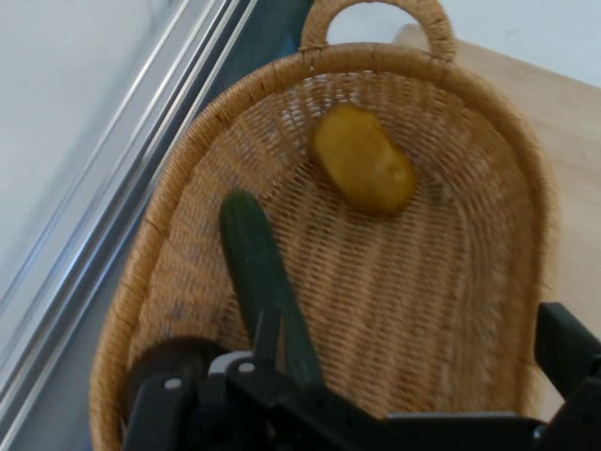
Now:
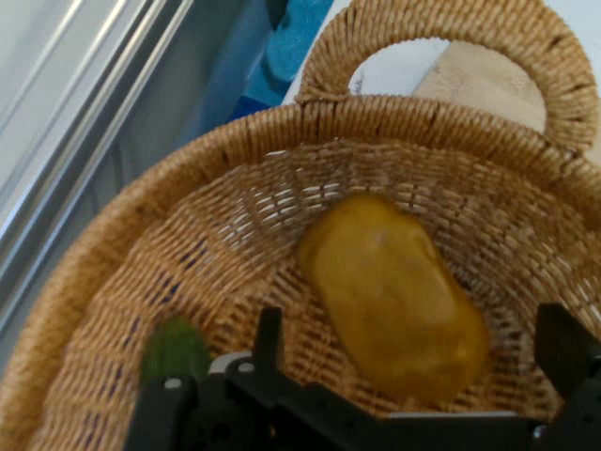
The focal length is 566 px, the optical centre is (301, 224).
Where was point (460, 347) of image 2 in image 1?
[395, 173]
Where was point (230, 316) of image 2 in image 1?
[271, 193]
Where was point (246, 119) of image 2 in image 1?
[272, 62]
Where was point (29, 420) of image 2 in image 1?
[162, 229]
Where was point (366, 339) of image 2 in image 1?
[344, 178]
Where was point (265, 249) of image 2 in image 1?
[289, 151]
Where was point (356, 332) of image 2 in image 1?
[339, 175]
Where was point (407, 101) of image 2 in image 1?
[358, 44]
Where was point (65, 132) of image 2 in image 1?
[164, 112]
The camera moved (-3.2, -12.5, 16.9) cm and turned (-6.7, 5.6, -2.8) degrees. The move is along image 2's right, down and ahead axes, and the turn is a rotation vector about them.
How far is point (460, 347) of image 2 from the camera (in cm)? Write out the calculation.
In image 1: (395, 173)
Lens distortion: small
Without the rotation = (395, 173) rotated by (6.7, -5.6, 2.8) degrees = (344, 110)
Disparity in y = 110 - 347 = -237 px
Pixels from centre = 110 - 224 = -114 px
Depth = (focal length * move down - pixels from centre * move ahead) / disparity = (566 * (-12.5) - (-114) * 16.9) / (-237) = (-7075 - (-1926.6)) / (-237) = -5148.4 / (-237) = 21.7 cm
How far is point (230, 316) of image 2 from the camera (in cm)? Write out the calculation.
In image 1: (271, 193)
Lens distortion: small
Without the rotation = (271, 193) rotated by (6.7, -5.6, 2.8) degrees = (217, 122)
Disparity in y = 122 - 316 = -194 px
Pixels from centre = 122 - 224 = -102 px
Depth = (focal length * move down - pixels from centre * move ahead) / disparity = (566 * (-12.5) - (-102) * 16.9) / (-194) = (-7075 - (-1723.8)) / (-194) = -5351.2 / (-194) = 27.6 cm
